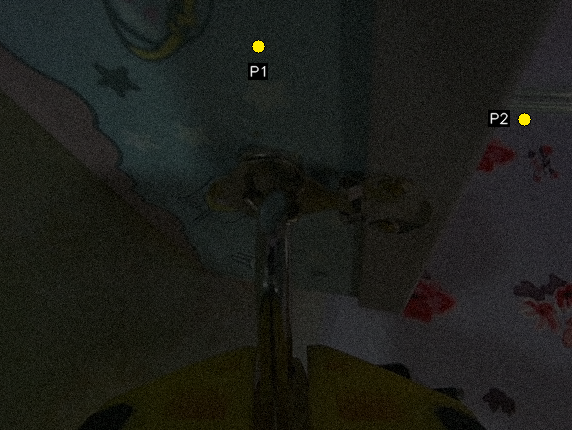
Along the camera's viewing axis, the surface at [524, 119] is 68.7 centimeters out.
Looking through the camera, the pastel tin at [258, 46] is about 4.9 centimeters away.
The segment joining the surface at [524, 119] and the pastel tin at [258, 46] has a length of 78.1 centimeters.
